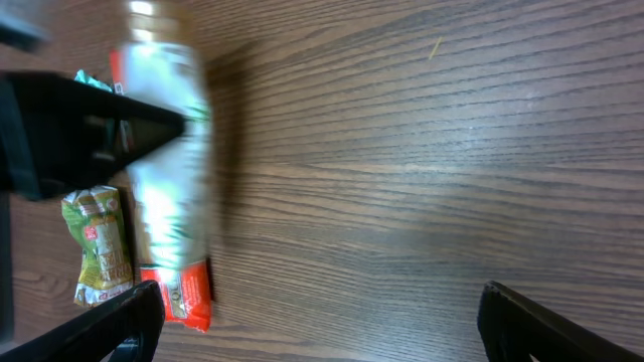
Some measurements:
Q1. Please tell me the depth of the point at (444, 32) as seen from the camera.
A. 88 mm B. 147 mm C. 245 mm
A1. C.

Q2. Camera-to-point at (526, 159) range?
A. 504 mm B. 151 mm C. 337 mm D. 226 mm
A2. D.

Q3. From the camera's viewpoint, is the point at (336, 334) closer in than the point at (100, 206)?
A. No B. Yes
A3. B.

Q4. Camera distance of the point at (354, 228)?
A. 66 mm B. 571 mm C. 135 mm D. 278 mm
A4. D.

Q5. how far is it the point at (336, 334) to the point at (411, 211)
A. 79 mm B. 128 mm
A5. B.

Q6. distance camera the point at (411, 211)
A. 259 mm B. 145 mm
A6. A.

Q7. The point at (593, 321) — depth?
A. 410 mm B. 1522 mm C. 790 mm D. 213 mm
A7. D.

